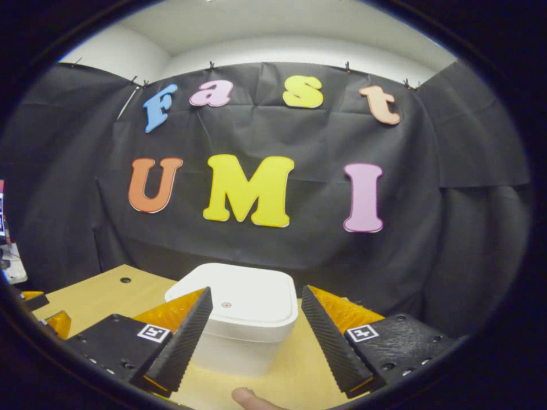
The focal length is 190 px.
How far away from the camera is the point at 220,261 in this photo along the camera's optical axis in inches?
27.55

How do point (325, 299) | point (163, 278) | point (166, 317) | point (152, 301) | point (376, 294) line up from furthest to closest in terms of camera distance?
point (163, 278) → point (376, 294) → point (152, 301) → point (325, 299) → point (166, 317)

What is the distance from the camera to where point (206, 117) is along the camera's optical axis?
0.73 meters

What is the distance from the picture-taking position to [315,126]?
704 millimetres

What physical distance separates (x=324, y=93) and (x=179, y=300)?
0.96 metres

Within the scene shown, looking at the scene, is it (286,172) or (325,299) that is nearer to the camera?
(325,299)

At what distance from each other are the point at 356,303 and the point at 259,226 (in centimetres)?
61.4

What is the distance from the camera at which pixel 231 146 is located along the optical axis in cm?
72.5

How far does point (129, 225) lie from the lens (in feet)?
2.32

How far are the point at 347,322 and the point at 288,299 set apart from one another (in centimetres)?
20.9

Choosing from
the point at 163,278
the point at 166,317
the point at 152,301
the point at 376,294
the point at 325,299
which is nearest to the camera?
the point at 166,317

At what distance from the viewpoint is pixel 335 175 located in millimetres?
677

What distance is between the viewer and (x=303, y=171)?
2.283ft

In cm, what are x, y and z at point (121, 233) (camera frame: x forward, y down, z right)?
(70.6, 16.4, -81.1)

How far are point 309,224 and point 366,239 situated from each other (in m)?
0.25

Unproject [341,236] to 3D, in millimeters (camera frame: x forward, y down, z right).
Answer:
(654, 132, 262)

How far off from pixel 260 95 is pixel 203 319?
93.8cm

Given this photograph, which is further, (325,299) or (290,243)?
(290,243)

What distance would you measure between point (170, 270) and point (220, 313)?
2.202 ft

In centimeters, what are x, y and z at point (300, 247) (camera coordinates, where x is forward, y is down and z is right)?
(68.0, 18.7, 10.6)

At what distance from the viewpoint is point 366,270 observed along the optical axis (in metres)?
0.65

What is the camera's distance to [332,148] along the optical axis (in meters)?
0.69

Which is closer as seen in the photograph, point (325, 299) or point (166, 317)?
point (166, 317)
